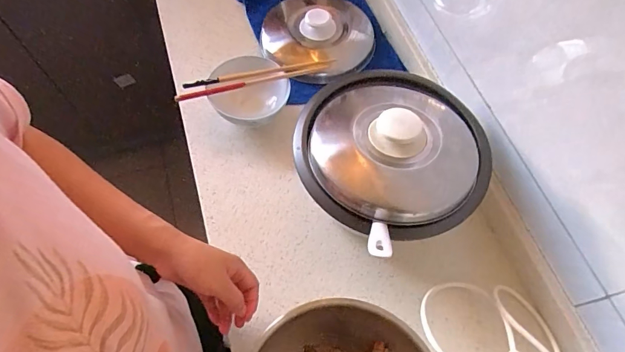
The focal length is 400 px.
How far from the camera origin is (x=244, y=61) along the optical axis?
0.624 meters

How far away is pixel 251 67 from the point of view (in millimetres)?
618

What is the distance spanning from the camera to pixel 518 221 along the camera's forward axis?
1.729 feet

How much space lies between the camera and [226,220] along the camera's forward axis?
0.571 metres

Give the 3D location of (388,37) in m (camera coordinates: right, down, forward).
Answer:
(0.147, -0.265, 0.762)

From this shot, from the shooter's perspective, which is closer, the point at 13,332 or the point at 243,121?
the point at 13,332

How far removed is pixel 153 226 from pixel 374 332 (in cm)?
27.4

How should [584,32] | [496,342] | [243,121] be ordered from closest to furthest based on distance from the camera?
[584,32], [496,342], [243,121]

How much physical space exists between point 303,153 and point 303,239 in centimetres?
13.7

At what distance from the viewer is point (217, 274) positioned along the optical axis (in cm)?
41.8

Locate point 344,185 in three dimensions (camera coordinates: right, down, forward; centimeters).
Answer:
(3.7, 1.1, 44.9)

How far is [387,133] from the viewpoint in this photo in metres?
0.450

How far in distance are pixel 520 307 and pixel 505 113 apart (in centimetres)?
25.0

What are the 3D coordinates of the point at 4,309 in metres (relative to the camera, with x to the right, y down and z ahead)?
(-0.144, 0.062, 0.185)

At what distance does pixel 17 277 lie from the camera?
0.193 metres

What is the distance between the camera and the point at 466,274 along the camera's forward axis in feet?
1.767

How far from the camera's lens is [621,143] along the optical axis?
36.3 centimetres

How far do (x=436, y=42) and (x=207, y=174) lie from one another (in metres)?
0.417

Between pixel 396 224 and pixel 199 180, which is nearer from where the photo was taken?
pixel 396 224

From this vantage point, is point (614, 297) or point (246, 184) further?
point (246, 184)

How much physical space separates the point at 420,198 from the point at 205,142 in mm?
362

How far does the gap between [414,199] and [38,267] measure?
1.118 ft

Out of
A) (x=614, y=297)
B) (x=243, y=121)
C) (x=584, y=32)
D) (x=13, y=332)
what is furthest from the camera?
(x=243, y=121)
